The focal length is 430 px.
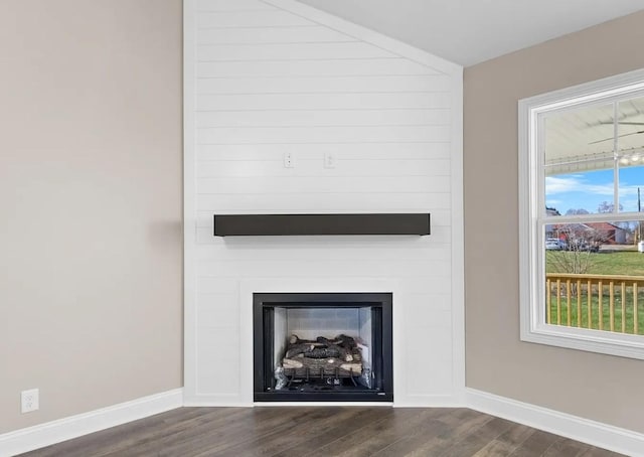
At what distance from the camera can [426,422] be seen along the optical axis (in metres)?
2.76

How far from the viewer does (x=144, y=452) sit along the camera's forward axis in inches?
93.5

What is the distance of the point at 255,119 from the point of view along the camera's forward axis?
10.2 ft

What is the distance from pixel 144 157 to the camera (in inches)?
115

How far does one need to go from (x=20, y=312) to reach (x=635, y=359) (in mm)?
3398

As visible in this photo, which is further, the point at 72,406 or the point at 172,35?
the point at 172,35

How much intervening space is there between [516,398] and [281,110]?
2.54m

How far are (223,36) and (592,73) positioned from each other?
2.42 metres

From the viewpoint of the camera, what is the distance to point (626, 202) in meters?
2.51

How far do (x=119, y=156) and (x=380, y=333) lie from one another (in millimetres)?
2175

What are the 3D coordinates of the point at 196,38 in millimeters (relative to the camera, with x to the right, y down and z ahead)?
(-909, -1376, 3105)

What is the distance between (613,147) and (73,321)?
3409mm

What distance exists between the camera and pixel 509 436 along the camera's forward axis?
2.57 m

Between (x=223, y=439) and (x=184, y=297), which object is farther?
(x=184, y=297)

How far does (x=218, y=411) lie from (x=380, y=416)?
1112 mm

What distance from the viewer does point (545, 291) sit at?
111 inches

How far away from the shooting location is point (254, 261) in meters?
3.10

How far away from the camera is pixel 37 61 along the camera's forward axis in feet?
8.06

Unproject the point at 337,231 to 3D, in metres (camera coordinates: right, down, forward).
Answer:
(0.11, 0.02, 2.89)

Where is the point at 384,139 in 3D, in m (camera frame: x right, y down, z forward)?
(0.45, -0.64, 3.09)

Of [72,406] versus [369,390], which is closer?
[72,406]
